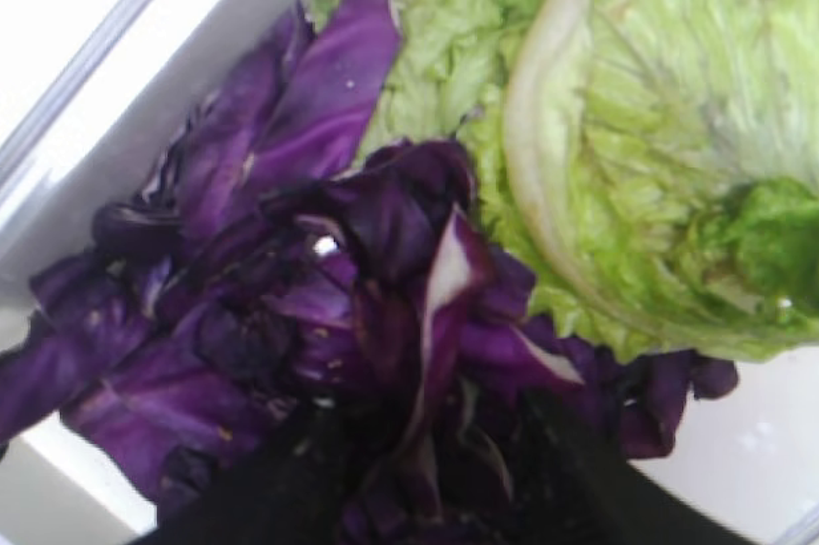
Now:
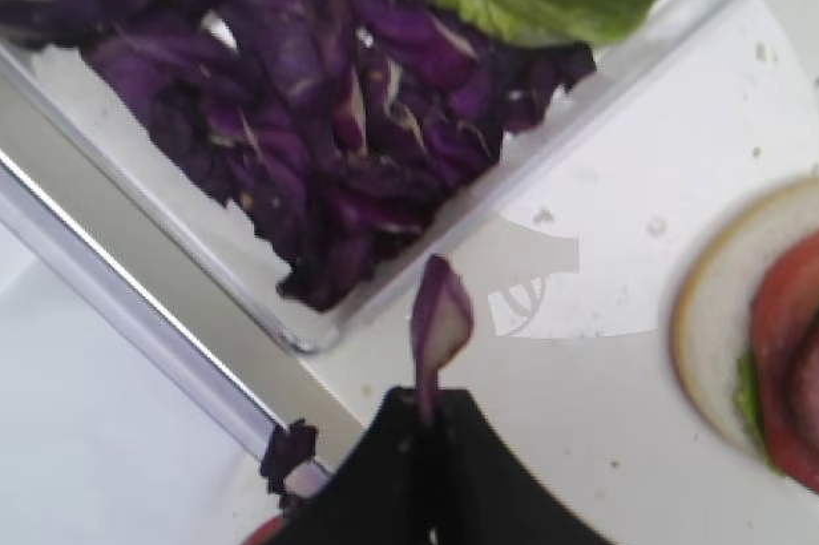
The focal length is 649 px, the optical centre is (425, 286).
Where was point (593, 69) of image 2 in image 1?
[739, 382]
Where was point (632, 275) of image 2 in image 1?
out of view
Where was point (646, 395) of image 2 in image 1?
out of view
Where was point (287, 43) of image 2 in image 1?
[328, 365]
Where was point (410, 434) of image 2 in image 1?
on the gripper
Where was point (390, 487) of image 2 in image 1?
on the gripper
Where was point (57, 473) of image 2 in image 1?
out of view
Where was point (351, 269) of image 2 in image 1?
out of view
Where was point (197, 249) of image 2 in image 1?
out of view
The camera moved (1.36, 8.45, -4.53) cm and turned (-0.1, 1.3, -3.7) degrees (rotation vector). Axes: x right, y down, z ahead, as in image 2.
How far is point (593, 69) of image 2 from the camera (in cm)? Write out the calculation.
Match in image 1: (739, 382)
Lens distortion: small
Corrected for the turn = (739, 382) rotated by (0.1, -1.3, 3.7) degrees = (714, 399)
Parallax in y = 399 - 69 = 330 px
Pixels from centre = 399 - 286 = 113 px
Depth = (focal length * move down - pixels from centre * move ahead) / parallax = (649 * 8.45 - 113 * (-4.53)) / 330 = (5484.05 - (-511.89)) / 330 = 5995.94 / 330 = 18.2 cm
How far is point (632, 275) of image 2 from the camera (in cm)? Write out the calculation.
Match in image 1: out of view, so can't triangulate
Depth ~ 20.7 cm
